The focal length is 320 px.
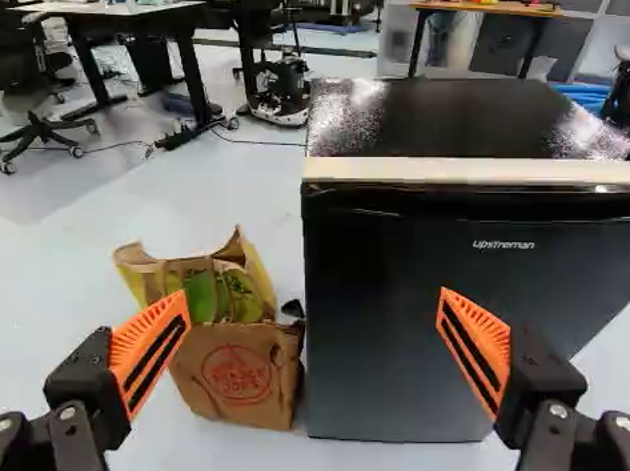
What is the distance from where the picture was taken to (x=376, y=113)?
0.493 meters

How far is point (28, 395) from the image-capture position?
0.927 meters

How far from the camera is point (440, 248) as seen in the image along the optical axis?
0.376 metres

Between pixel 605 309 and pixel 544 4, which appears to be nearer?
pixel 605 309

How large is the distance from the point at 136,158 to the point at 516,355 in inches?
90.43

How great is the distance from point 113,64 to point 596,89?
487.2 centimetres

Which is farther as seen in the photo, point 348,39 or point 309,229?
point 348,39

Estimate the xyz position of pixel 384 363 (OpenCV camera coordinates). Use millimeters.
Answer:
(121, 225, 564)

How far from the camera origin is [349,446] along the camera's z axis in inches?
33.81

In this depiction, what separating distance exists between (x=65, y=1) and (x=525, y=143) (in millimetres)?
2511

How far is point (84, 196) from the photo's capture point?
5.576 feet

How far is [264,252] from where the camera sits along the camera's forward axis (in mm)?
1384

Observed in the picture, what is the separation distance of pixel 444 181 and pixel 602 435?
0.942 ft

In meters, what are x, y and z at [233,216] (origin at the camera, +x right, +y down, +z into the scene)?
(-0.403, -0.097, 1.569)

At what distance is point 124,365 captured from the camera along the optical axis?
0.124 metres

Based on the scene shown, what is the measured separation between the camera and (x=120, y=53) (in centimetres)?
411.7

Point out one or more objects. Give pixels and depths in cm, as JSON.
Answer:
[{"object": "fridge", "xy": [457, 123], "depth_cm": 46.6}]

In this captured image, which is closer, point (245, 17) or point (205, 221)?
point (205, 221)
